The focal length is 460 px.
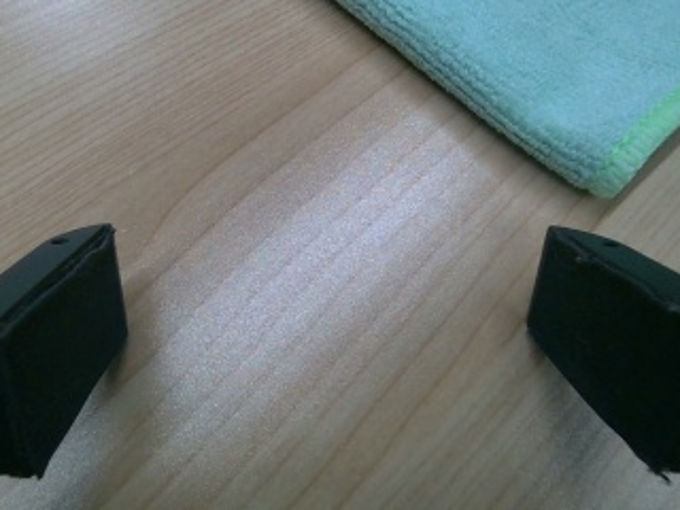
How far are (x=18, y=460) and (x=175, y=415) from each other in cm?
3.3

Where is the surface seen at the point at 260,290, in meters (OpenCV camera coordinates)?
(-0.018, 0.008, 0.101)

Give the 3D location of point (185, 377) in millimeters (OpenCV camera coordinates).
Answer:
(-32, 25, 92)

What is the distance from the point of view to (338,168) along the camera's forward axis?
0.382 feet

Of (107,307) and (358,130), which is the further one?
(358,130)

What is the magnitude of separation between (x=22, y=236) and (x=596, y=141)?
0.141 m

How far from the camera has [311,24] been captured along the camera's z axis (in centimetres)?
13.6

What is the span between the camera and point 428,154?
0.121 m

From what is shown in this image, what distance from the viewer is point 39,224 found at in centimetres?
10.2

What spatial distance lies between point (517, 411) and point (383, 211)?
5.2 cm

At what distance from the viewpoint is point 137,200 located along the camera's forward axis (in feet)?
0.352

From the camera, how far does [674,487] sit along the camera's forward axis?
0.094 meters

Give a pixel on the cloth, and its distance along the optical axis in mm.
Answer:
(572, 73), 132 mm

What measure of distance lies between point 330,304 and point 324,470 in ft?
0.109

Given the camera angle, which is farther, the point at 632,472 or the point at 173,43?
the point at 173,43

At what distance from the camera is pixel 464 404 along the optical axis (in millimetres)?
96

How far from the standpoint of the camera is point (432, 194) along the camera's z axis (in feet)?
0.380

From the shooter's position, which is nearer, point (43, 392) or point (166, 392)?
point (43, 392)
